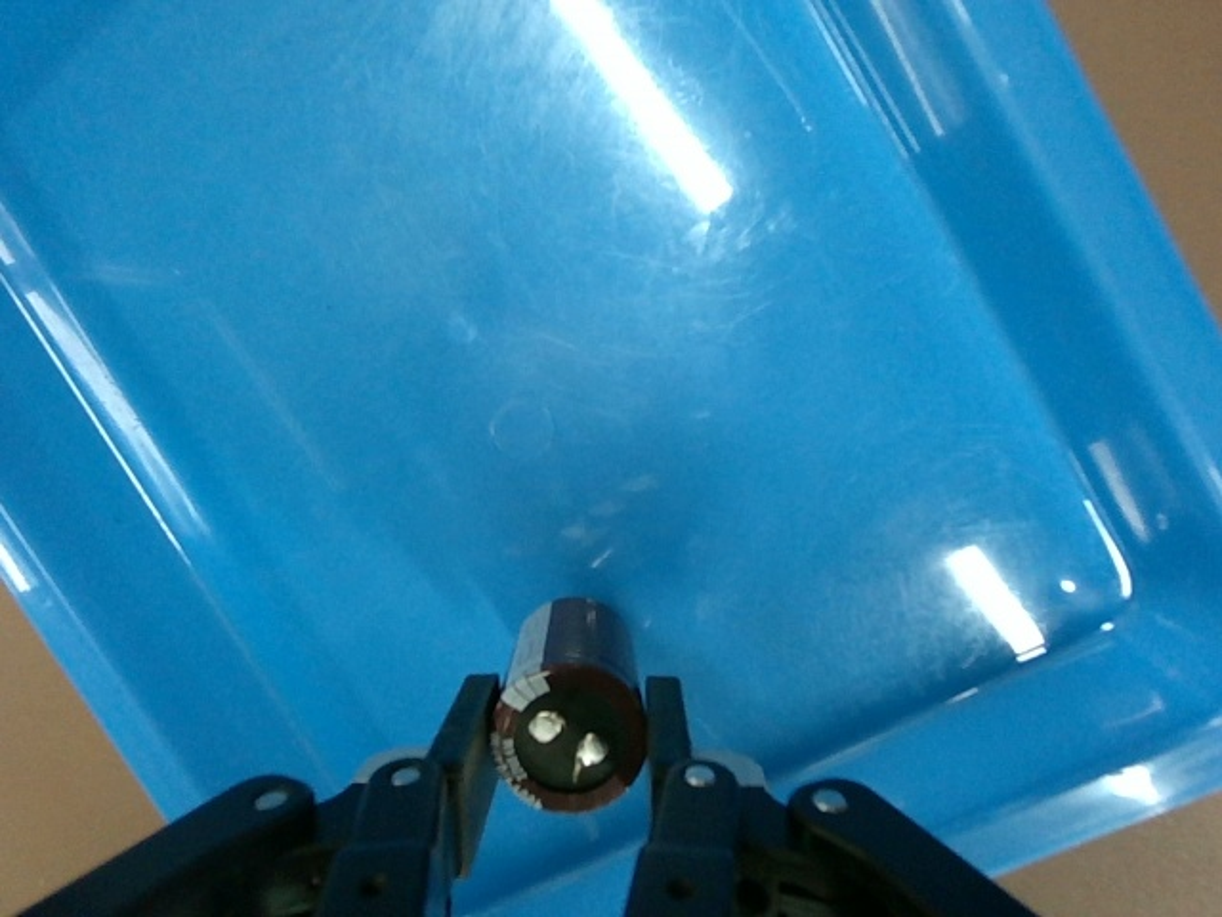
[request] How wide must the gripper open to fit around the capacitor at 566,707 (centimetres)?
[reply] 3cm
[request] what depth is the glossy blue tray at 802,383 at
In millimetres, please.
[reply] 177mm
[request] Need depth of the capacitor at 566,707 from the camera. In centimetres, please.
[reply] 14cm
